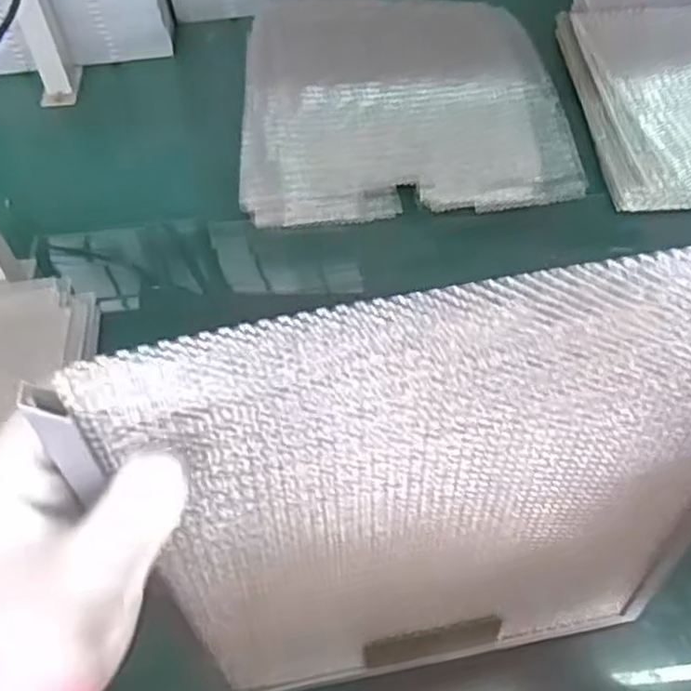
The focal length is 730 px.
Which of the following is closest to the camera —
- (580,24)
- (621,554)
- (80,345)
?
(621,554)

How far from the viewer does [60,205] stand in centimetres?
89.3

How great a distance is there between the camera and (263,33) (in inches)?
30.71

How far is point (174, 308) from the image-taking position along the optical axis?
1.05m

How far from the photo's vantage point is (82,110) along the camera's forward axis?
2.889 ft

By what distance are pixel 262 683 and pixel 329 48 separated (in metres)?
0.60

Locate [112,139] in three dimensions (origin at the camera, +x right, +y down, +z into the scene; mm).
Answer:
(-288, -255, 908)

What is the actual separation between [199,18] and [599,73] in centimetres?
51.0

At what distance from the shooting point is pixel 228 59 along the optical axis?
0.94m

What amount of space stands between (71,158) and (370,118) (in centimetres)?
39.0

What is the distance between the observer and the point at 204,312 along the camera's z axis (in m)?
1.06

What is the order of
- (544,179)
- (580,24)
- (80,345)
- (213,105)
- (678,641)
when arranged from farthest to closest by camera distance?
(678,641)
(213,105)
(580,24)
(544,179)
(80,345)

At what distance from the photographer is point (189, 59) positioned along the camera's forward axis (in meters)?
0.92

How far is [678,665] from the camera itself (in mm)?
1173

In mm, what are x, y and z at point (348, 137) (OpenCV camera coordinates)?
(3, -203, 709)

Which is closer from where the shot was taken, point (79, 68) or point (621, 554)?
point (621, 554)

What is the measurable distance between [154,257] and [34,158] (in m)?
0.23

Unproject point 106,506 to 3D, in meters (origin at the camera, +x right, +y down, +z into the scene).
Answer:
(-0.074, 0.050, 0.227)

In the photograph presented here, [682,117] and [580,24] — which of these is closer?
[682,117]

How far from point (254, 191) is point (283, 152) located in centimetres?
4.5

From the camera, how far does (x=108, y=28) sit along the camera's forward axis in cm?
85.8

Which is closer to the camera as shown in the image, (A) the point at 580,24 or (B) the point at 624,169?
(B) the point at 624,169

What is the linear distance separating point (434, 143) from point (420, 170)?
0.04 metres
